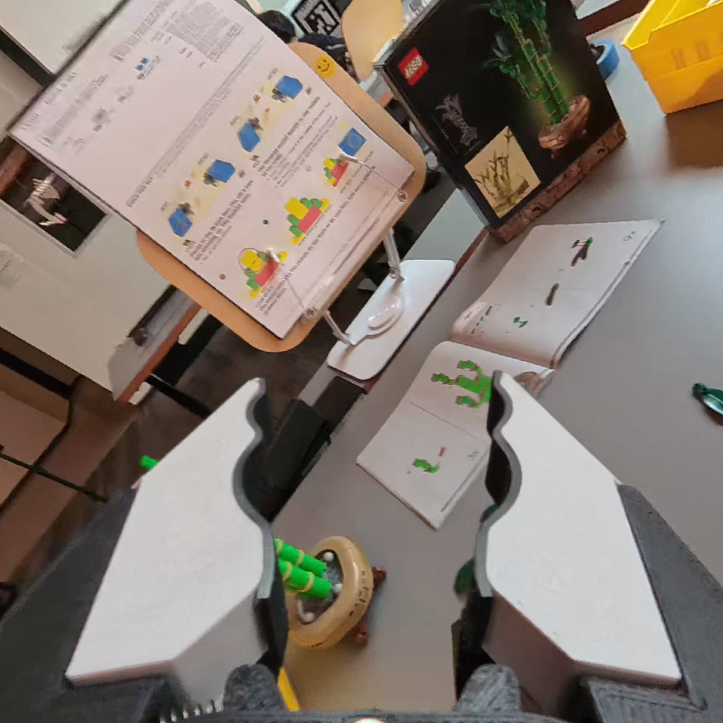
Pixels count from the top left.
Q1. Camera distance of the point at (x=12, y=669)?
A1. 0.059 m

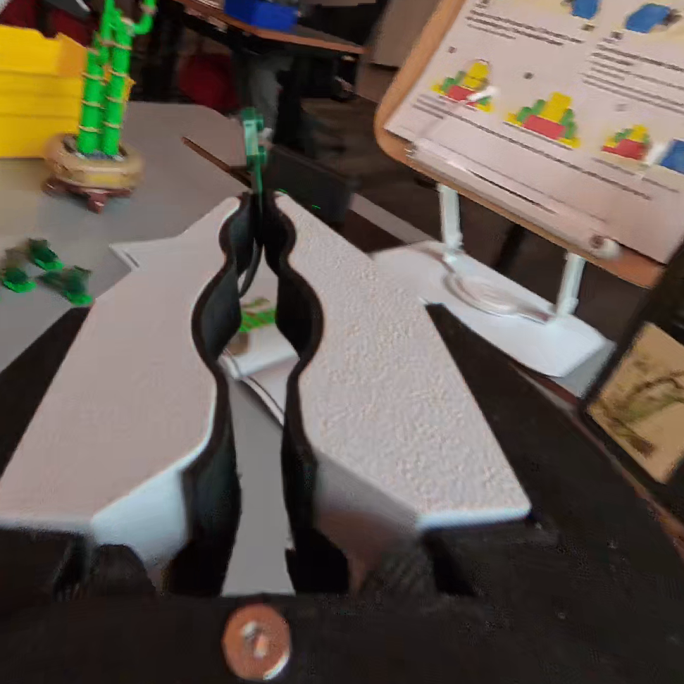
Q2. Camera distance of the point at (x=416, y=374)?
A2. 0.087 m

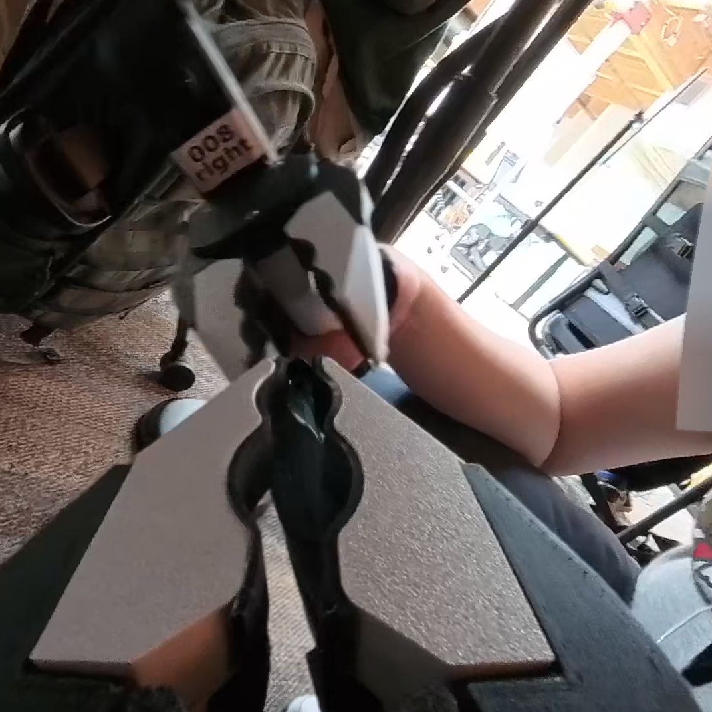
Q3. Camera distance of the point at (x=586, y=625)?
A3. 0.068 m

